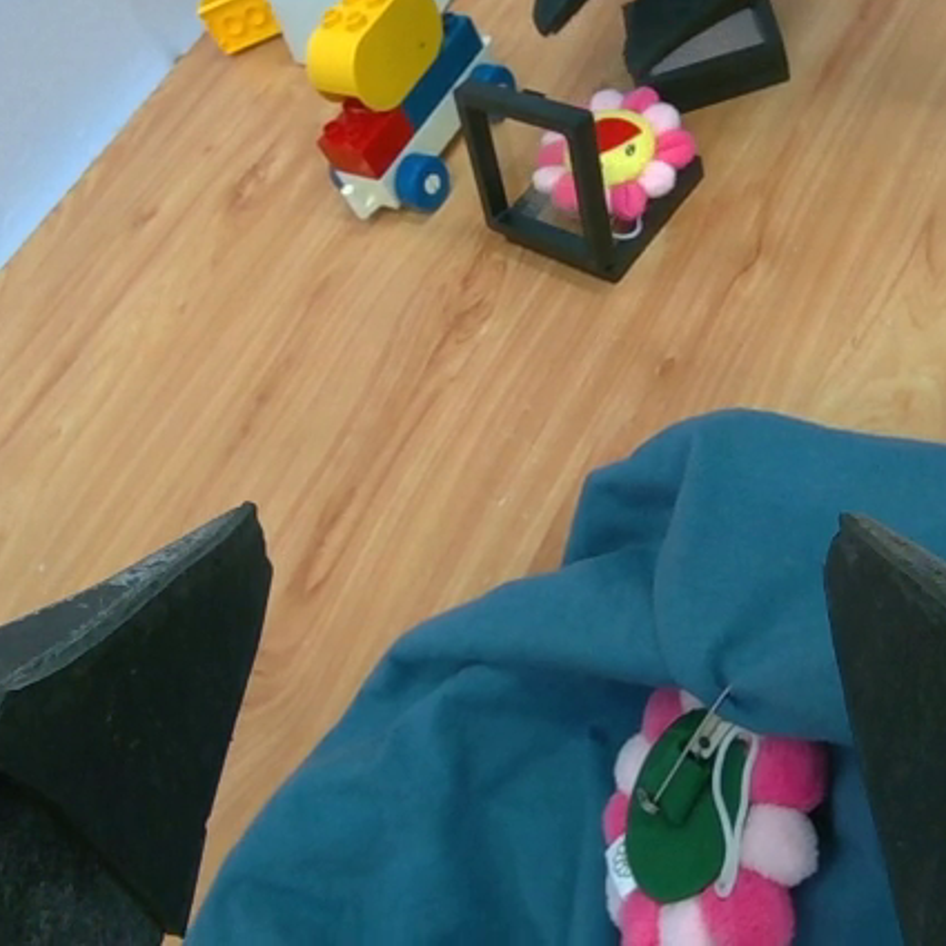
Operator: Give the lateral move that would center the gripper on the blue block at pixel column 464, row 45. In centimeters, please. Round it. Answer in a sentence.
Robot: The arm's lateral step to align the jaws with the blue block at pixel column 464, row 45 is 5 cm left.
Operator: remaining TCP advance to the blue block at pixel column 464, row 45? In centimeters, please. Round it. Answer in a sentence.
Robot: For the fingertips to be even with the blue block at pixel column 464, row 45, the arm must advance 36 cm.
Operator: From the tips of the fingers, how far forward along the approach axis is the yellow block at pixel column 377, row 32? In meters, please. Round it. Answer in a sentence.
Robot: The forward distance from the fingertips along the gripper's pointing direction to the yellow block at pixel column 377, row 32 is 0.33 m.
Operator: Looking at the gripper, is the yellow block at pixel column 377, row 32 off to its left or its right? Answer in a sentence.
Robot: In the photo, the yellow block at pixel column 377, row 32 is found to the left of the gripper.
